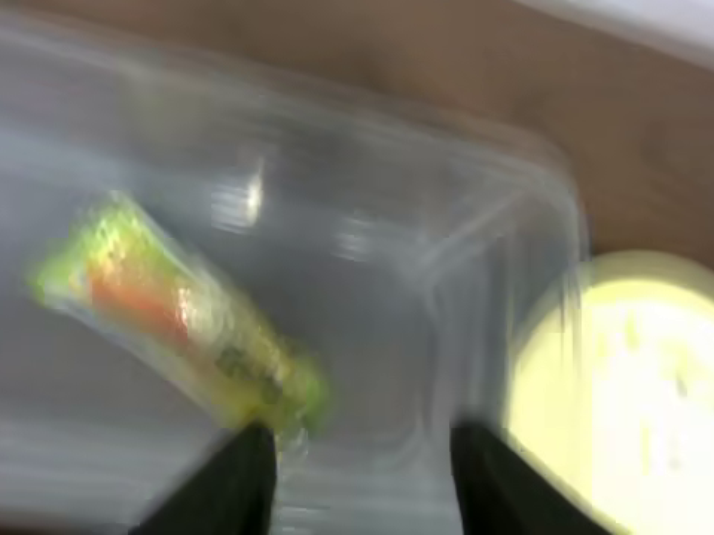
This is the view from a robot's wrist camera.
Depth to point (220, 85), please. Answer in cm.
26.5
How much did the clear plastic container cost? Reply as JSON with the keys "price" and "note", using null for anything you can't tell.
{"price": null, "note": "The photo doesn't show what the container cost."}
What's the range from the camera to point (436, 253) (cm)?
26.0
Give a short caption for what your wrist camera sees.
Colourful packet in a clear bin
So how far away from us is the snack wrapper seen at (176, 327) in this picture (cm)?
21.0
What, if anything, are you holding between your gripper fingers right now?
I'm not holding anything; my dark fingers are apart with nothing gripped between them.
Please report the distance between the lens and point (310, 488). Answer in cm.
22.2
